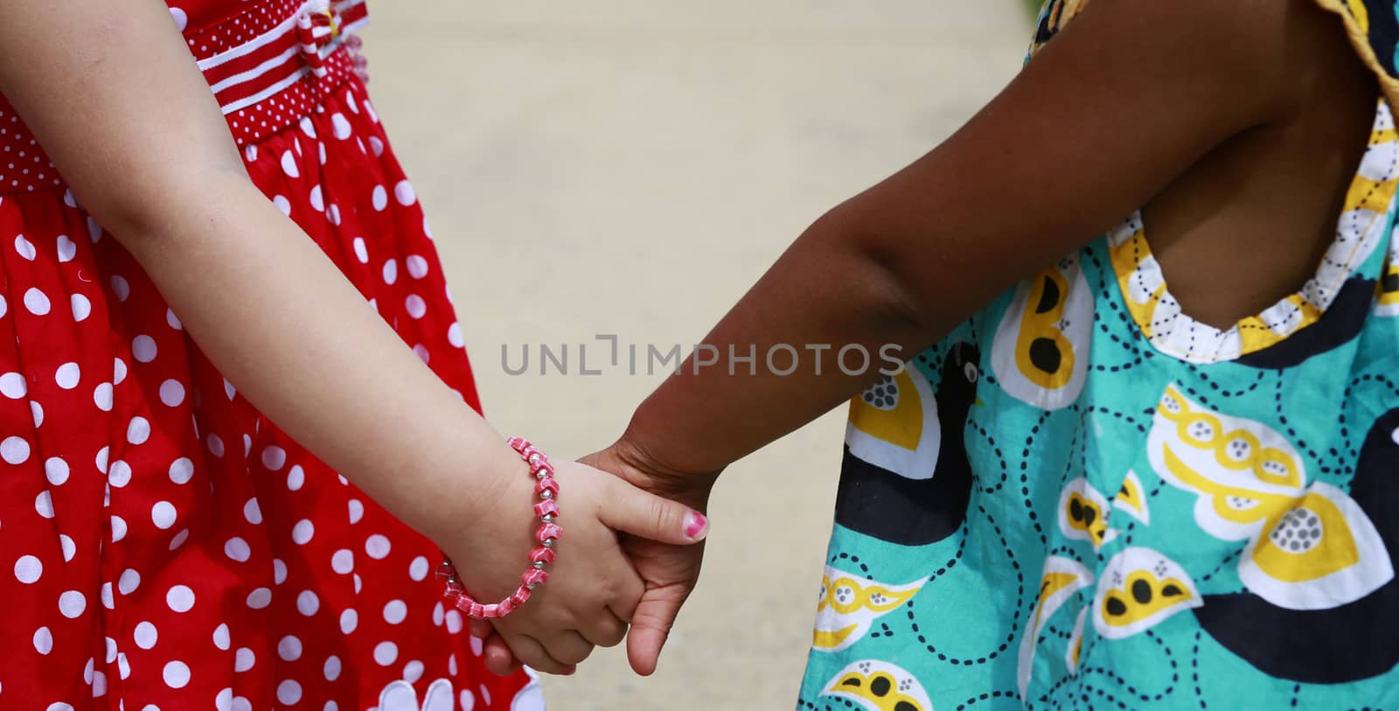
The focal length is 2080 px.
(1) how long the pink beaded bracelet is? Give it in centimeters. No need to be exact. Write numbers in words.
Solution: five centimetres
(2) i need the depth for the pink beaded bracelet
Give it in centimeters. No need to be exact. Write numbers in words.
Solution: sixty-seven centimetres
